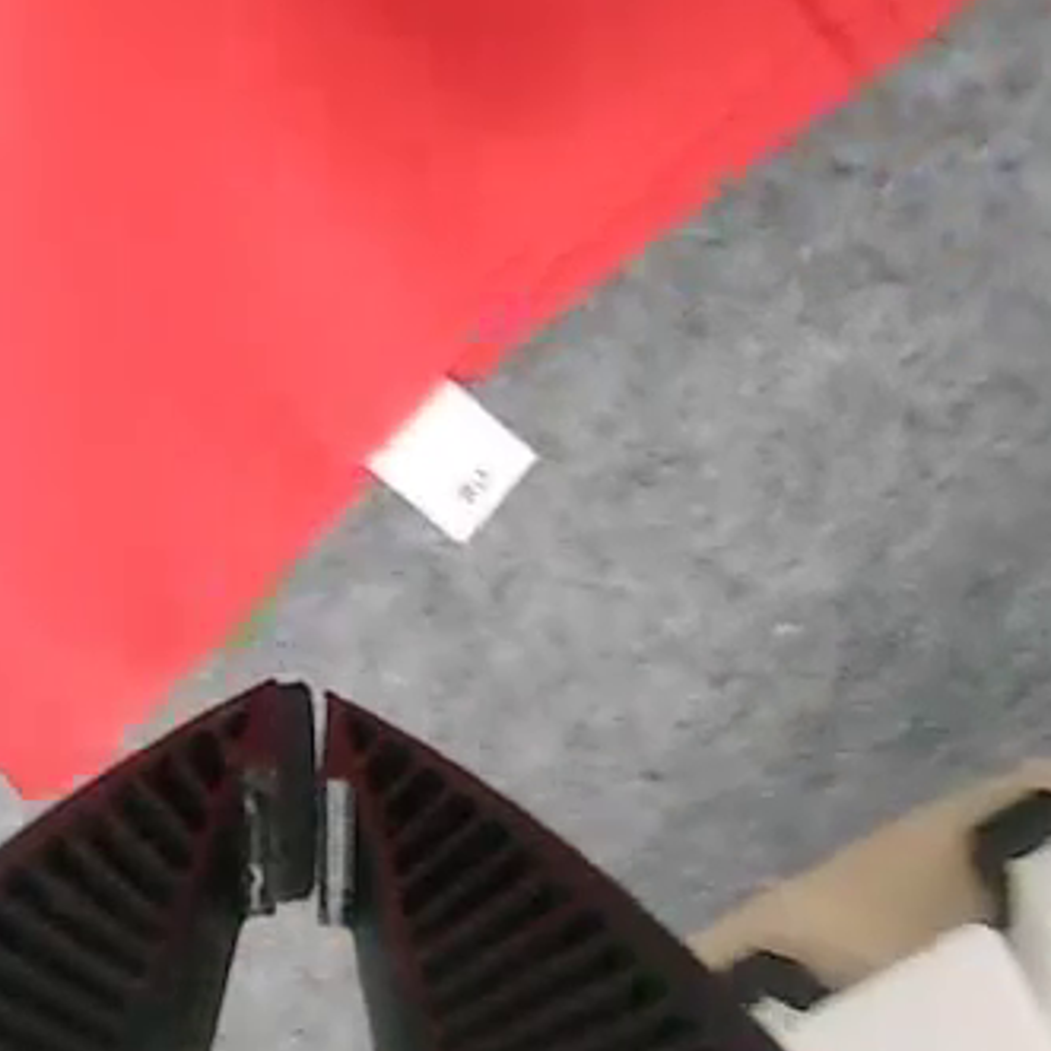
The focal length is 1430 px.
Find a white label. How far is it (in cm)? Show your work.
Pixel: (452, 461)
Edges: (409, 423), (500, 503)
Apparent size = sqrt((500 - 409)^2 + (503 - 423)^2) = 121 px
Physical size: about 1.9 cm
Distance from the camera = focal length * physical size / apparent size = 1430 * 1.9 / 121 = 22.5 cm
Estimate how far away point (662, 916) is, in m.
0.245
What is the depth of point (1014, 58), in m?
0.183
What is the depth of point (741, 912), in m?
0.246
